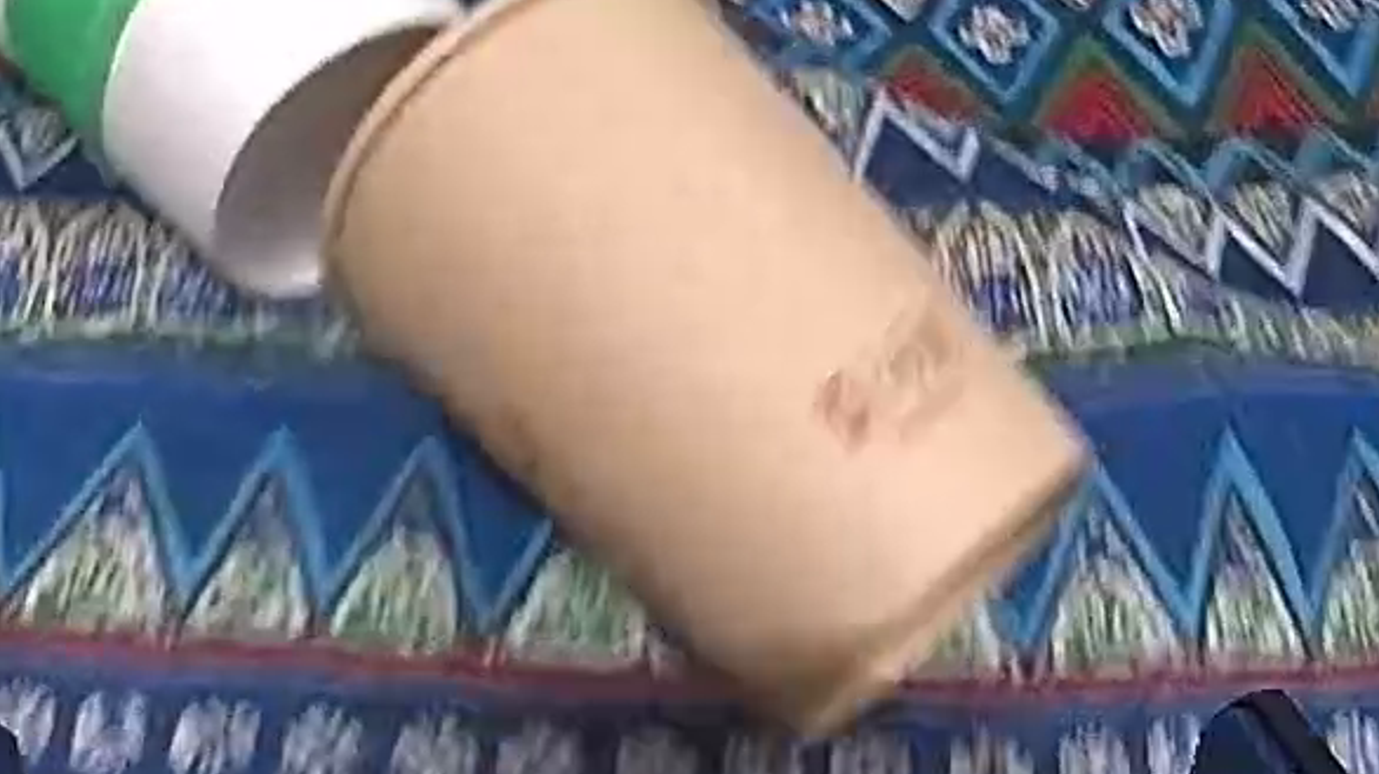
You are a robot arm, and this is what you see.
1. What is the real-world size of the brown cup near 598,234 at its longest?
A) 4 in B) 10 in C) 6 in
A
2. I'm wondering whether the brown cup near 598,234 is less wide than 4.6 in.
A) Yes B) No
A
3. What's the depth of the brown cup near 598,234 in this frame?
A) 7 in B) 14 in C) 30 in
A
